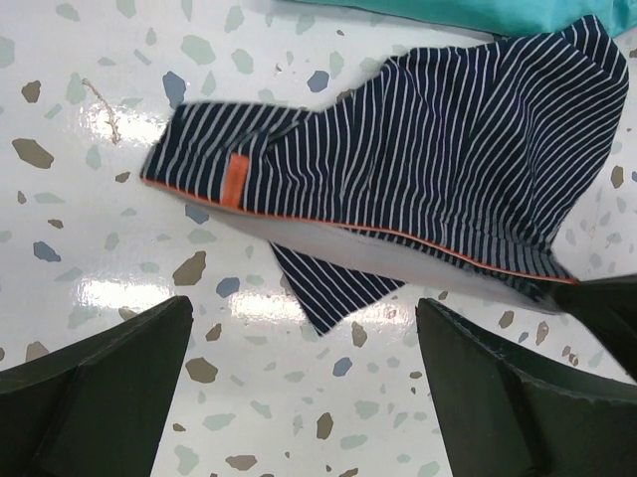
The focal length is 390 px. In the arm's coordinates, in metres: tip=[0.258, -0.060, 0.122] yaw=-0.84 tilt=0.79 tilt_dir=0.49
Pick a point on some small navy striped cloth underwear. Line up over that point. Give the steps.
Small navy striped cloth underwear: pixel (459, 158)
Spot straight below the gripper: (269, 264)
Offset right in the image ≈ 0.132 m
Offset up in the image ≈ 0.074 m
Image right, in the arm's axes = (cos(yaw), sin(yaw)) = (cos(-0.84), sin(-0.84)) = (0.667, -0.745)
Image up, in the arm's axes = (-sin(yaw), cos(yaw)) = (0.745, 0.667)
Move = offset right · image right + offset up · image up = 0.132 · (0.667, -0.745) + 0.074 · (0.745, 0.667) = (0.143, -0.049) m
Goal = tip + move = (0.258, -0.060) + (0.143, -0.049) = (0.401, -0.109) m
Length of the move = √(0.143² + (-0.049)²) = 0.151 m
Lined up before moving (within 0.02 m)? 0.151 ≥ 0.02, so no
